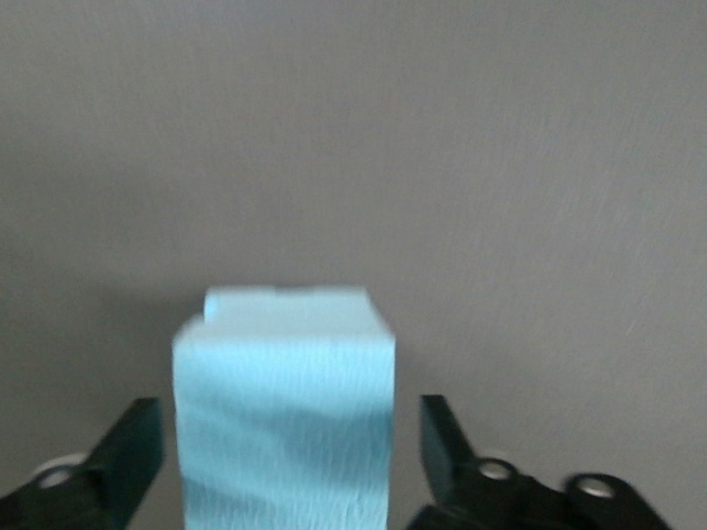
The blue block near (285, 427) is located 3 centimeters from the end effector's fingertips.
